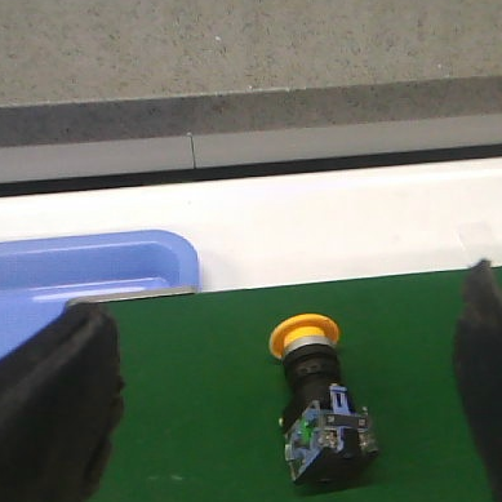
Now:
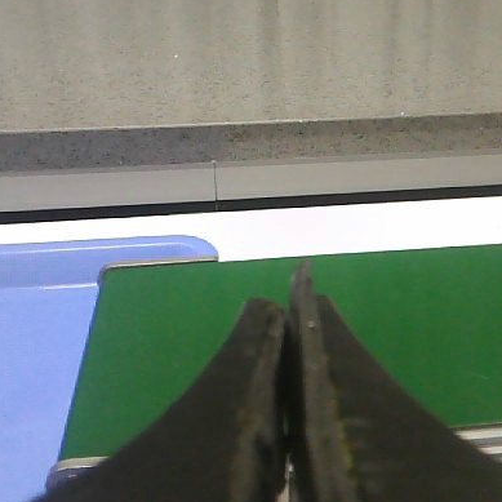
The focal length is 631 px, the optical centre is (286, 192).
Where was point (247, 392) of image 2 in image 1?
on the gripper
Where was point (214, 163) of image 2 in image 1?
[190, 135]
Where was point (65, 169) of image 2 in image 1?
[19, 146]
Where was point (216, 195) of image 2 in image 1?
[193, 164]
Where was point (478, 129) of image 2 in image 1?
[489, 92]
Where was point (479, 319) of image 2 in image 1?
hidden
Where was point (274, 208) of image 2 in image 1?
[258, 175]
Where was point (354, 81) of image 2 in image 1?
[349, 24]
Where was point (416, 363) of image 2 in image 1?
[414, 439]
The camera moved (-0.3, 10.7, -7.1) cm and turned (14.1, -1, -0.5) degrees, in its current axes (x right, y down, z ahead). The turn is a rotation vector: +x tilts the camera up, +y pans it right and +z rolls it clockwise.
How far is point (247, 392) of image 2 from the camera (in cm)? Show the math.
Match in image 1: it moves with the camera, so can't triangulate
Depth ~ 8.0 cm
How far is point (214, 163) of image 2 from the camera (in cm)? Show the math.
Match in image 1: (190, 135)
Lens distortion: small
Without the rotation = (190, 135) rotated by (-14.1, 1, 0.5) degrees = (200, 290)
Parallax in y = 290 - 163 = 127 px
Pixels from centre = 290 - 192 = 98 px
Depth = (focal length * move down - pixels from centre * move ahead) / parallax = (631 * 10.7 - 98 * (-7.1)) / 127 = (6751.7 - (-695.8)) / 127 = 7447.5 / 127 = 58.6 cm
